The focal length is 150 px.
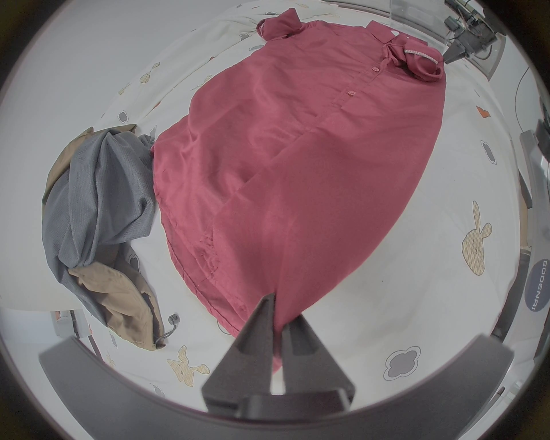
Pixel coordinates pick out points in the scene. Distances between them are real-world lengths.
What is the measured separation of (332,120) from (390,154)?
0.234 feet

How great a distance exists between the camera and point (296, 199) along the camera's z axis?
122 mm

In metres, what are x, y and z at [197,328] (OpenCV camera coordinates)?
(-0.089, 0.124, 0.135)

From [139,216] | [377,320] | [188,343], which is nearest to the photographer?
[377,320]

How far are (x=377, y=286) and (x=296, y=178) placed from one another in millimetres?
119

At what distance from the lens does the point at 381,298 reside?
10.3 cm

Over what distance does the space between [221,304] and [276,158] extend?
0.491ft

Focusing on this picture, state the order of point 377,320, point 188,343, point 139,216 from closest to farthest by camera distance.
point 377,320
point 188,343
point 139,216

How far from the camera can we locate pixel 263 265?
0.12 meters

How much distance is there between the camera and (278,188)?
0.421 feet

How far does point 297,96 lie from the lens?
15.6 cm

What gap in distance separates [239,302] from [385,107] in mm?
265

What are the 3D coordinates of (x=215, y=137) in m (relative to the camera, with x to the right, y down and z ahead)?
(-0.072, -0.100, 0.157)

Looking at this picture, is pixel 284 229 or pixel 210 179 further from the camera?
pixel 210 179

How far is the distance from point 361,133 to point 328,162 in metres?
0.05

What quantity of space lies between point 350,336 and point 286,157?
0.17 metres

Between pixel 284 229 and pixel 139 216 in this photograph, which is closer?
pixel 284 229

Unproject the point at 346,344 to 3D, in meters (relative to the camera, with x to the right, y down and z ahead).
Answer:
(0.065, 0.112, 0.101)

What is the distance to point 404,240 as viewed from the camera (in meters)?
0.11

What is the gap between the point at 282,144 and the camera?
14.6cm

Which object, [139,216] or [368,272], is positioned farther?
[139,216]

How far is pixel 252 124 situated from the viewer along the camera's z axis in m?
0.16

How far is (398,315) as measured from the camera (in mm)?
95
